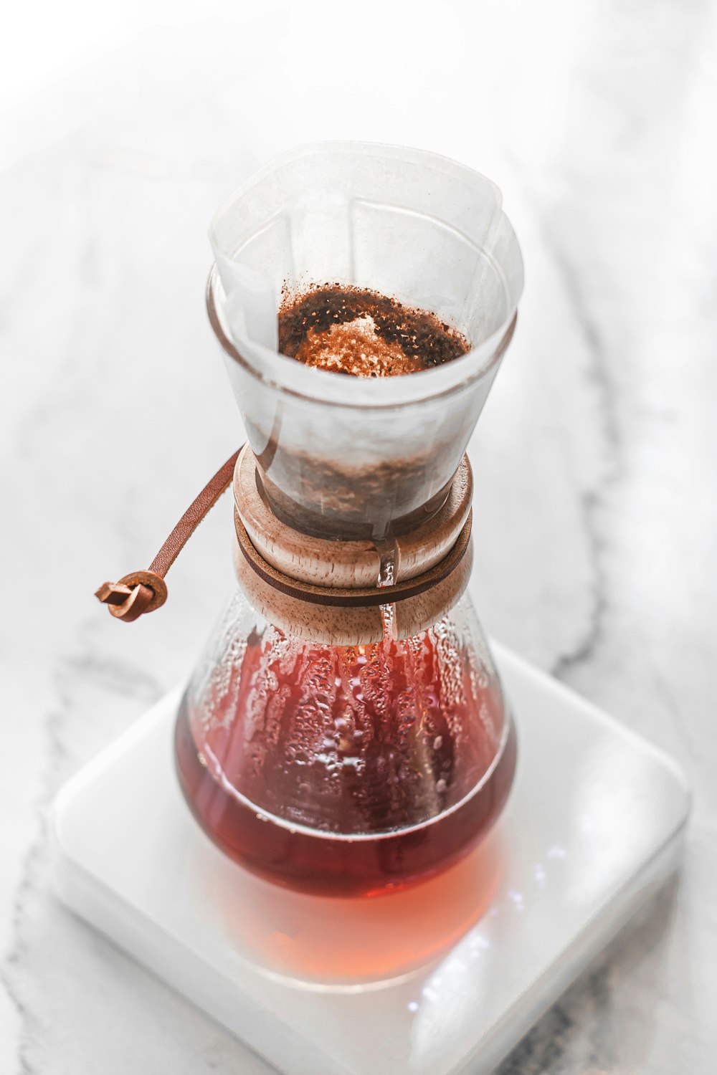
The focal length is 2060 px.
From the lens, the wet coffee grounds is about 23 inches away.
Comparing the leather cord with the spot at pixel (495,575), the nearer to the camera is the leather cord.
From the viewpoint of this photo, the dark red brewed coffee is 25 inches away.
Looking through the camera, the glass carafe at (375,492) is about 21 inches away.
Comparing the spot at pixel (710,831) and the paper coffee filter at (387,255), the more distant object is the spot at pixel (710,831).
